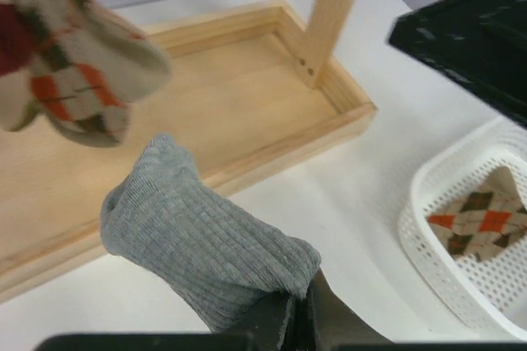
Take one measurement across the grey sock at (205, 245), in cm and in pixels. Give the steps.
Physical size ≈ 3.5 cm
Edges: (173, 288), (236, 206)
Size in pixels = √((236 − 173)² + (288 − 206)²) = 103 px
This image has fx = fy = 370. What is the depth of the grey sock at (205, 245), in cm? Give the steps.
Depth = focal length × physical size / size in pixels = 370 × 3.5 / 103 = 12.6 cm
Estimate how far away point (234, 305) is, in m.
0.12
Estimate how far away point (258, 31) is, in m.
0.57
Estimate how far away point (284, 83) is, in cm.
54.9
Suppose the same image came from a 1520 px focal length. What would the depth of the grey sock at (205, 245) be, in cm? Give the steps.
Depth = focal length × physical size / size in pixels = 1520 × 3.5 / 103 = 51.7 cm
